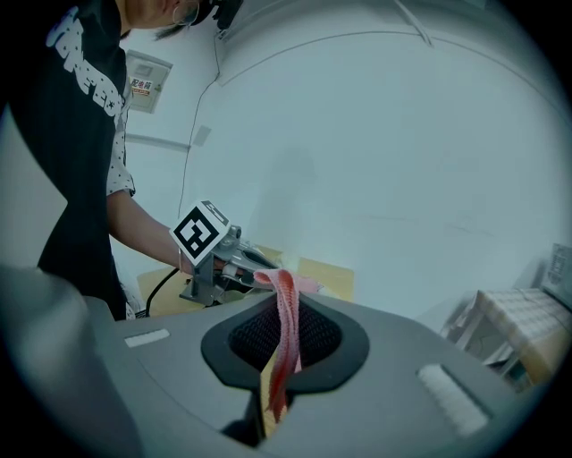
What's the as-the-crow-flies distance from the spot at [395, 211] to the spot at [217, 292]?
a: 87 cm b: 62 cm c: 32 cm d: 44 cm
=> b
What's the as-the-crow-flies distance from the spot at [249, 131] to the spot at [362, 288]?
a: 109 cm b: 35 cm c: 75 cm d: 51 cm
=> a
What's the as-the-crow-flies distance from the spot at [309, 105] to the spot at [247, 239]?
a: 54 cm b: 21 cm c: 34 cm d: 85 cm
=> d
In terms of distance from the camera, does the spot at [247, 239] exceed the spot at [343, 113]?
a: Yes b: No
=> a
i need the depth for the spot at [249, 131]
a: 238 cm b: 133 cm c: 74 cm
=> c
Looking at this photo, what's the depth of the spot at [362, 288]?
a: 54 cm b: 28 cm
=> a
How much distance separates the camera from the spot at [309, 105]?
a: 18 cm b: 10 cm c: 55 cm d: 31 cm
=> c
